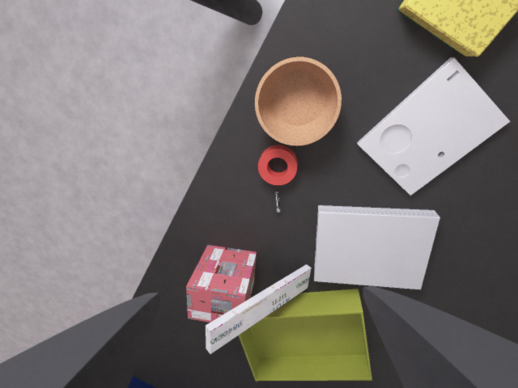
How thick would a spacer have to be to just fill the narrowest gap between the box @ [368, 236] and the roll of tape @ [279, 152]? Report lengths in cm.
approx. 6.7 centimetres
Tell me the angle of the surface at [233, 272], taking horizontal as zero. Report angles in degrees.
approx. 90 deg
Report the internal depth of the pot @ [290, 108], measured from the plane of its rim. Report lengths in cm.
approx. 4.5 centimetres
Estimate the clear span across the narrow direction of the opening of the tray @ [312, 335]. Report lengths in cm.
approx. 17.3 centimetres
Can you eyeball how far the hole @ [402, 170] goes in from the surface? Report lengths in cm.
approx. 0.4 centimetres
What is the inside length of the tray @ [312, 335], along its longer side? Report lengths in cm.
approx. 22.8 centimetres
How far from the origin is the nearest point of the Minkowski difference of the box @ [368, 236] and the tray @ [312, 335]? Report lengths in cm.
approx. 3.1 centimetres
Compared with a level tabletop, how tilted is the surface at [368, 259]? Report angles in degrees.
approx. 0 deg
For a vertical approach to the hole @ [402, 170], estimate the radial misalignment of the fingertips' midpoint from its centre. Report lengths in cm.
approx. 17.0 centimetres
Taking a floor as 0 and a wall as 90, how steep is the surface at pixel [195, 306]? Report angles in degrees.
approx. 0 deg
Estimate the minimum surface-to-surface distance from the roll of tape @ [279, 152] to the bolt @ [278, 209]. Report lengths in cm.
approx. 1.7 centimetres
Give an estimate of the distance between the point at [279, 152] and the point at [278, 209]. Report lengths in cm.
approx. 10.4 centimetres
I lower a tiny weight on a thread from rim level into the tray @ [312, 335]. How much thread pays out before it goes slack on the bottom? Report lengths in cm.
approx. 5.2 centimetres
